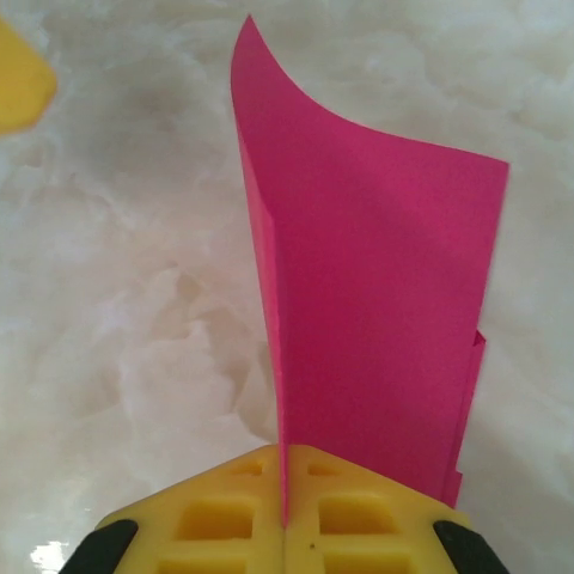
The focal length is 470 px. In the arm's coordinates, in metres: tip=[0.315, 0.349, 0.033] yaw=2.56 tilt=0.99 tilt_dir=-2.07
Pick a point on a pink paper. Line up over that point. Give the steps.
Pink paper: at (374, 224)
Spot straight below the gripper: (300, 485)
Offset right in the image ≈ 0.024 m
Offset up in the image ≈ 0.071 m
Image right, in the arm's axes = (cos(yaw), sin(yaw)) = (cos(2.56), sin(2.56)) = (-0.836, 0.549)
Image up, in the arm's axes = (-sin(yaw), cos(yaw)) = (-0.549, -0.836)
Move = offset right × image right + offset up × image up = 0.024 × (-0.836, 0.549) + 0.071 × (-0.549, -0.836) = (-0.059, -0.046) m
Goal = tip + move = (0.315, 0.349) + (-0.059, -0.046) = (0.256, 0.303) m
Distance to move = √((-0.059)² + (-0.046)²) = 0.075 m
Lined up before moving (within 0.02 m)? 0.075 ≥ 0.02, so no
